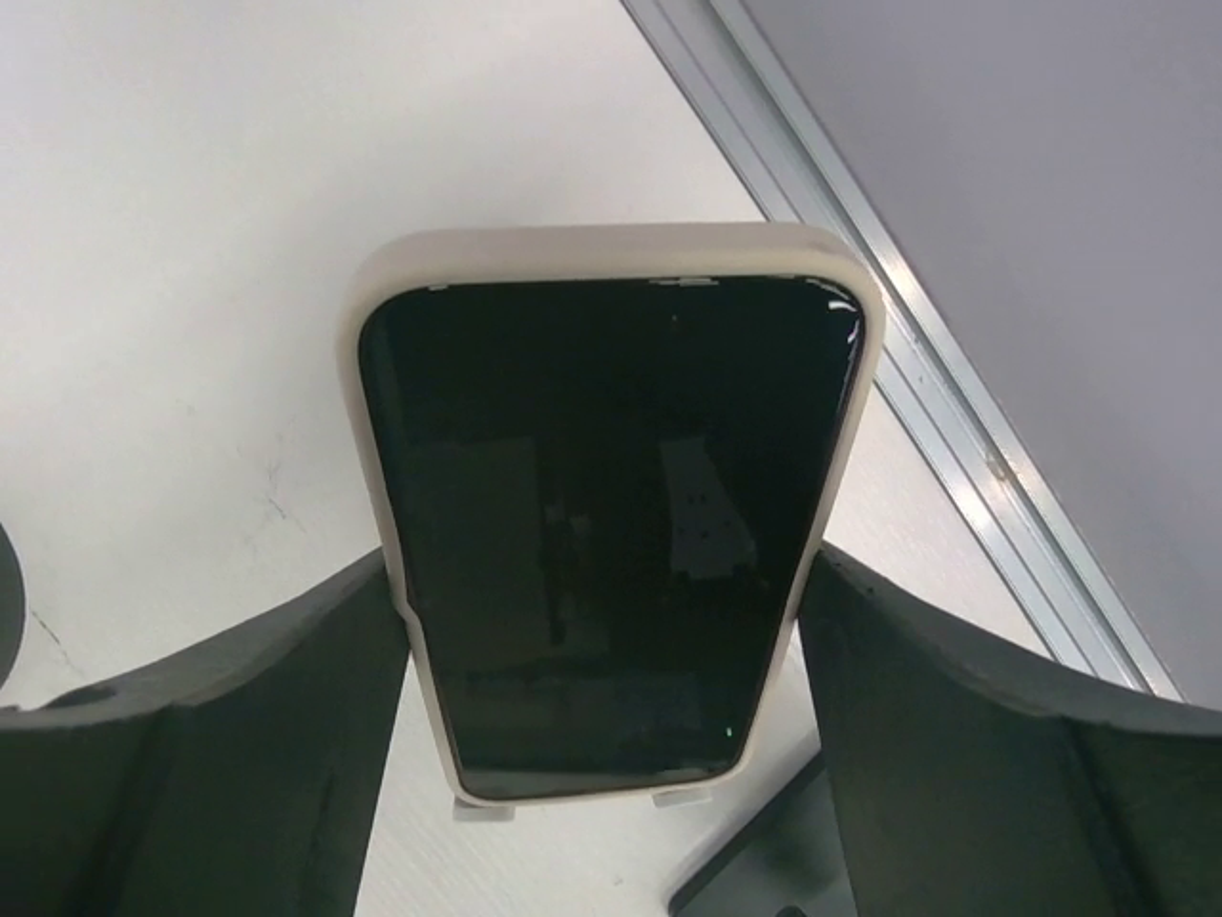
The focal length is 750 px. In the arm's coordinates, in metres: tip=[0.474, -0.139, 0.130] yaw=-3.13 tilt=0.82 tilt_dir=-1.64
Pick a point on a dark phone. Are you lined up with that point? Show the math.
Dark phone: pixel (604, 449)
Going straight down, the gripper lands at: (606, 556)
Gap right in the image: about -0.003 m
Gap up in the image: about 0.023 m
Image right, in the arm's axes = (cos(yaw), sin(yaw)) = (cos(-3.13), sin(-3.13)) = (-1.000, -0.012)
Image up, in the arm's axes = (-sin(yaw), cos(yaw)) = (0.012, -1.000)
Move = gap right * image right + gap up * image up = -0.003 * (-1.000, -0.012) + 0.023 * (0.012, -1.000) = (0.003, -0.023) m
Target = tip + move = (0.474, -0.139) + (0.003, -0.023) = (0.477, -0.162) m
Distance to move = sqrt(0.003^2 + (-0.023)^2) = 0.023 m
Lined up (within 0.02 m)? 0.023 >= 0.02, so no
